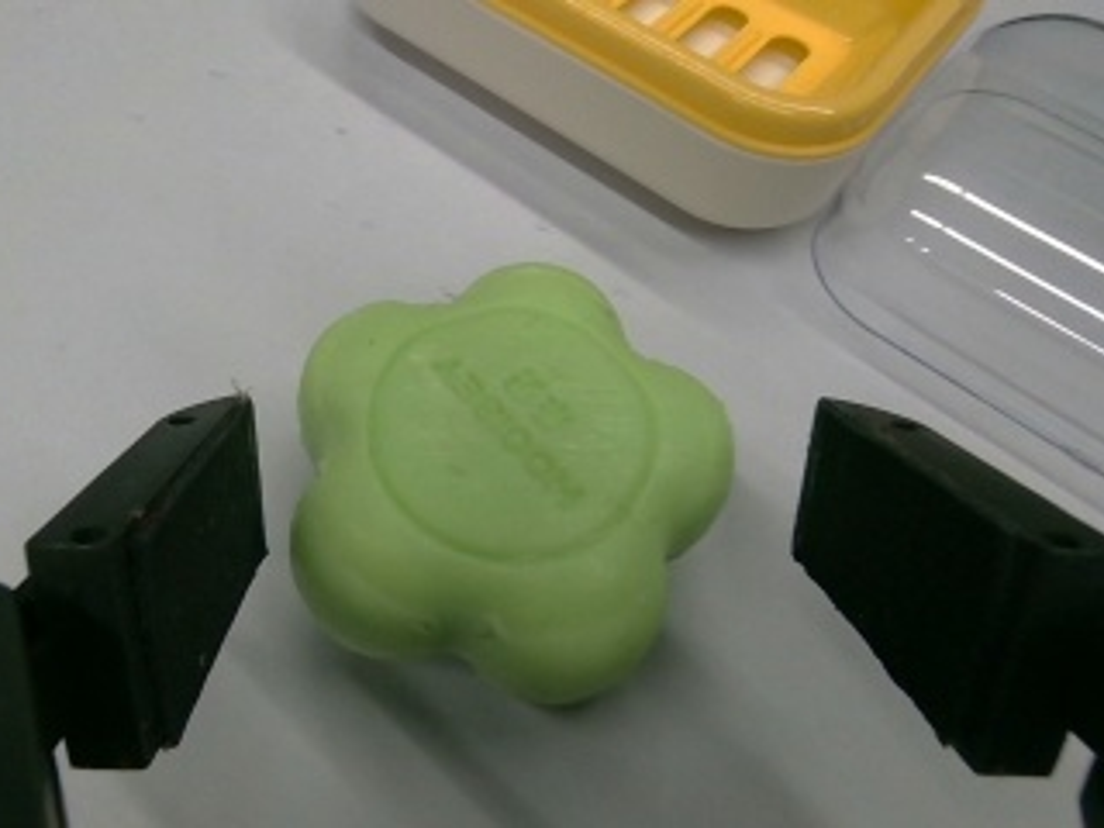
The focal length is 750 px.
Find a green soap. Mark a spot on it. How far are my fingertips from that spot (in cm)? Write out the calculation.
Where the fingertips would meet: at (523, 457), depth ≈ 11.2 cm
Green soap: at (522, 453), depth ≈ 9.8 cm
Forward = object depth − fingertip depth = 9.8 − 11.2 = -1.4 cm
Right of the fingertips ≈ -0.1 cm
Down from the fingertips ≈ -0.1 cm
Total distance = √(forward² + right² + down²) = √((-1.4)² + (-0.1)² + (-0.1)²) = 1.4 cm
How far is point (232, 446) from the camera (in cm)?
8.5
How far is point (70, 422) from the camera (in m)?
0.136
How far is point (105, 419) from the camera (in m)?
0.137
